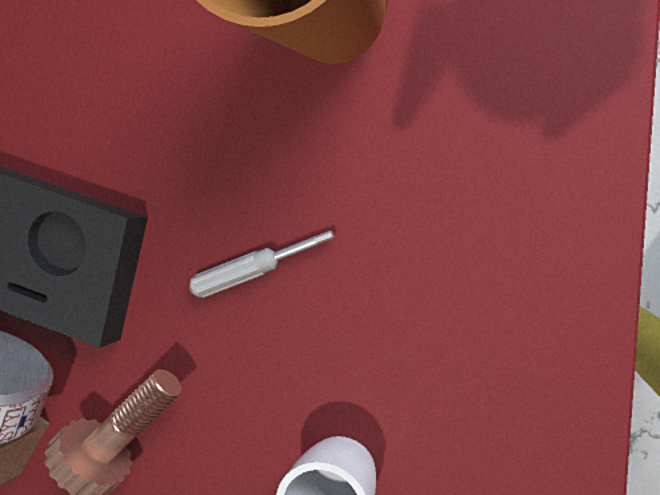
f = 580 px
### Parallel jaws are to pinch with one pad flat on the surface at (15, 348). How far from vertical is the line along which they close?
90 degrees

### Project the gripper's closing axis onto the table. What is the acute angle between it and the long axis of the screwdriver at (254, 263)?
22 degrees

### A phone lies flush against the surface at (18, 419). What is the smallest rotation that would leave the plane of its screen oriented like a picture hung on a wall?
8 degrees

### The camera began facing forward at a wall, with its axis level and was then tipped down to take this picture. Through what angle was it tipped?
75 degrees

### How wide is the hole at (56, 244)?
3.7 cm

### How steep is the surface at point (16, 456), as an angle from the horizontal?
90 degrees

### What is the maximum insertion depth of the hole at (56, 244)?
0.8 cm

